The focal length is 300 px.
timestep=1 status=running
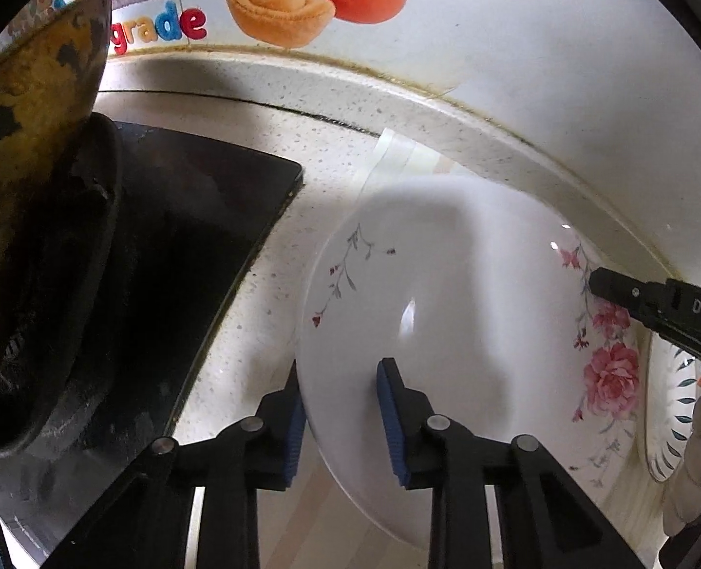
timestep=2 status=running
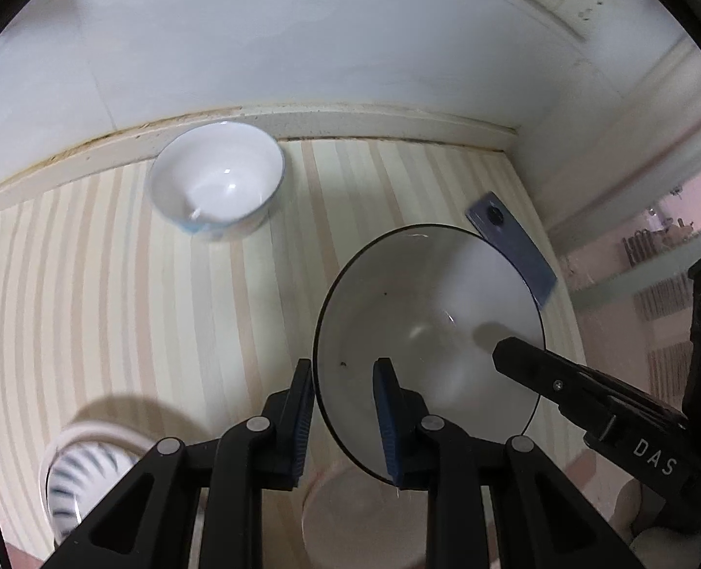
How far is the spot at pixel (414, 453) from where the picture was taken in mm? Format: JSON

{"answer_mm": 70}

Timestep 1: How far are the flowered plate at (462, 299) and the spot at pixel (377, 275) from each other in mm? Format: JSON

{"answer_mm": 54}

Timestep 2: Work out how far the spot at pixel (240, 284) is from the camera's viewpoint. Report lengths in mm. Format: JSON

{"answer_mm": 252}

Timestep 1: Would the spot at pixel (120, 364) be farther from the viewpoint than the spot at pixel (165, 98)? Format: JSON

{"answer": false}

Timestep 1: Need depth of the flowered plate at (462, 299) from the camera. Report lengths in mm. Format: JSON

{"answer_mm": 157}

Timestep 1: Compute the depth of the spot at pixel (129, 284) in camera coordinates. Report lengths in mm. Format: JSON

{"answer_mm": 143}

